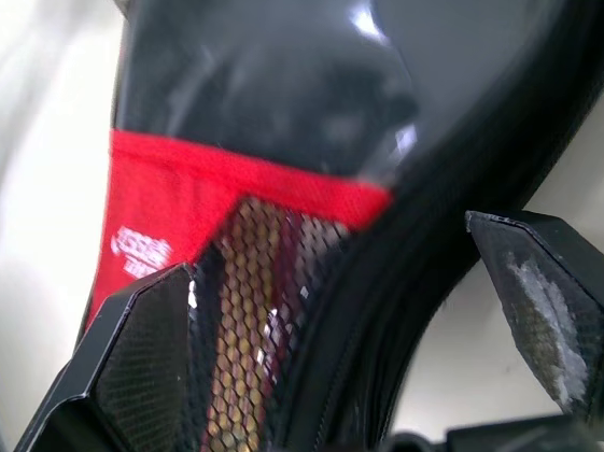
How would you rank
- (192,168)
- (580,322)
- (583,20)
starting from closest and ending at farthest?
(580,322), (583,20), (192,168)

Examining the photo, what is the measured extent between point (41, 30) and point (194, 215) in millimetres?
244

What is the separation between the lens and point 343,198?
0.340 feet

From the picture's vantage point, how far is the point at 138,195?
0.455 feet

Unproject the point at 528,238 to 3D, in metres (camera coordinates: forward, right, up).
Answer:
(0.078, 0.041, -0.002)

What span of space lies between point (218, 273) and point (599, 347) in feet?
0.281

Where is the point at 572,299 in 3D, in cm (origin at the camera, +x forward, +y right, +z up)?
(6.7, 4.2, -1.2)

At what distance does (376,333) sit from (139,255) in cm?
7.8

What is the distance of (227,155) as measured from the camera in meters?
0.124

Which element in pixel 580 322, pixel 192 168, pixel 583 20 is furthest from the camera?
pixel 192 168

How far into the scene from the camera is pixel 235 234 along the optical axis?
0.385 feet

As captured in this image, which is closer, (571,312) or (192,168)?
(571,312)

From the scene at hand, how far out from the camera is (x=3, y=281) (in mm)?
236

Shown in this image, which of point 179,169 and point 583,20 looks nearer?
point 583,20

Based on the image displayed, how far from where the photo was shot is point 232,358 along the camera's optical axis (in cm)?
10.9

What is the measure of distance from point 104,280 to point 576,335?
13.1cm

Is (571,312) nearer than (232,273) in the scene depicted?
Yes

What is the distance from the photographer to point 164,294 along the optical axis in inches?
3.51

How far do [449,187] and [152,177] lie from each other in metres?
0.092

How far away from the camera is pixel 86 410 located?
0.058m

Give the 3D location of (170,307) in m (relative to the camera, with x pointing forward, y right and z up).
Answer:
(0.092, -0.029, -0.018)

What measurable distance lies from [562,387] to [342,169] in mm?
64

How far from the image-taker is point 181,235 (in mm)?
126
